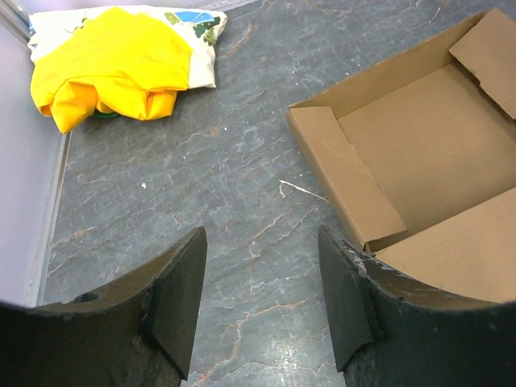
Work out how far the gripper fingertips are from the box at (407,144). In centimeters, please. 30.0 centimeters
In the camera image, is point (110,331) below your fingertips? yes
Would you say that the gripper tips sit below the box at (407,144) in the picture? yes
